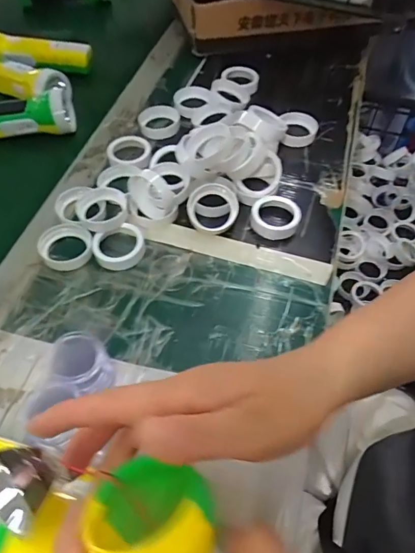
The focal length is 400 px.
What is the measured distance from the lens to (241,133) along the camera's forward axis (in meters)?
0.465

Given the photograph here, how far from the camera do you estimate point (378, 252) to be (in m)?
0.717

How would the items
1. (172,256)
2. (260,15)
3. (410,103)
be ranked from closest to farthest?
1. (172,256)
2. (260,15)
3. (410,103)

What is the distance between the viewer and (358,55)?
72.1cm

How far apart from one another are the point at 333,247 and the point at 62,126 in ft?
1.236

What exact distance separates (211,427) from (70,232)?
13.00 inches

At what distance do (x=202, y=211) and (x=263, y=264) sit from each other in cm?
9.6

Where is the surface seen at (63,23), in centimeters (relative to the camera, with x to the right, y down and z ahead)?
(-29.8, -52.0, 87.0)

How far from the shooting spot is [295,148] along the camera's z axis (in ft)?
1.760

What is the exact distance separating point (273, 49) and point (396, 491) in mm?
645

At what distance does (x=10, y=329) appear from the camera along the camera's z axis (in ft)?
1.247

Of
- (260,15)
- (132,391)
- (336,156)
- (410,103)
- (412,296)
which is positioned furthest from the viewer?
(410,103)

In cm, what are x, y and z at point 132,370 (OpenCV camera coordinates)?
(-6.8, 8.6, 35.7)

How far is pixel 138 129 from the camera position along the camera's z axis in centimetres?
55.0

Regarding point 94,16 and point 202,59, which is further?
point 94,16

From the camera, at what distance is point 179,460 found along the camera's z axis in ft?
0.531

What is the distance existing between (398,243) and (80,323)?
1.935ft

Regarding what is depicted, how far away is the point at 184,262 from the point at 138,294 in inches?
2.38

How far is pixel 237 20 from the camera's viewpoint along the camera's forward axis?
621mm

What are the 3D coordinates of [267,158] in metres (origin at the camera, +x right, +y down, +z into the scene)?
(0.068, -0.132, 0.463)

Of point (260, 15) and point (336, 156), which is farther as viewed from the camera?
point (260, 15)

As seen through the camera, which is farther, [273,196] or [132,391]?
[273,196]

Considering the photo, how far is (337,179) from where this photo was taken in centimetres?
50.0
